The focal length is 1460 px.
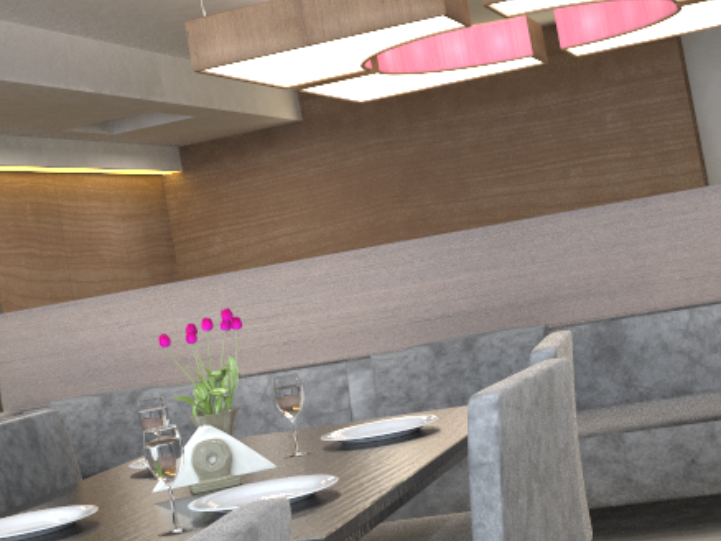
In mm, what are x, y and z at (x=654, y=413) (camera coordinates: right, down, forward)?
(892, 432, 4474)

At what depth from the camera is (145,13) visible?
25.7 ft

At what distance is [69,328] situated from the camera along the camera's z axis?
18.7 ft

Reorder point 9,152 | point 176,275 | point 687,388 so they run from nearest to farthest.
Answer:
point 687,388
point 9,152
point 176,275

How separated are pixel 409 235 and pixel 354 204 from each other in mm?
505

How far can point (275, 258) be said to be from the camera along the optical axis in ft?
38.4

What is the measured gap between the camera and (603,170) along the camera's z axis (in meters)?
10.9

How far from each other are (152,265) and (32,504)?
29.7 ft

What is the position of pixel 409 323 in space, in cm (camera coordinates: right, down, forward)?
(18, 19, 530)

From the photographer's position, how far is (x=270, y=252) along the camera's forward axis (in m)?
11.7

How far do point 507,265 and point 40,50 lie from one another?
3.52 metres

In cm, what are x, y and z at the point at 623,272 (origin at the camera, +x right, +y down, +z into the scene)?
(91, 0, 506)

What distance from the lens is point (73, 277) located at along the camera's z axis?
10.3m

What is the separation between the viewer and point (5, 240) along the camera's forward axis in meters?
9.48

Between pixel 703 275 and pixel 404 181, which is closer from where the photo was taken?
pixel 703 275

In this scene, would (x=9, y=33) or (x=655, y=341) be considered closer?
(x=655, y=341)

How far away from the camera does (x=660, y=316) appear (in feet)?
16.0

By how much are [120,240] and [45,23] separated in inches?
142

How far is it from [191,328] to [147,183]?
30.8 ft

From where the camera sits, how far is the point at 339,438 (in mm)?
2653

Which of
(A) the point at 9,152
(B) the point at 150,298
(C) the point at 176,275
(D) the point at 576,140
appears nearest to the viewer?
(B) the point at 150,298

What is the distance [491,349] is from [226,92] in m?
5.55
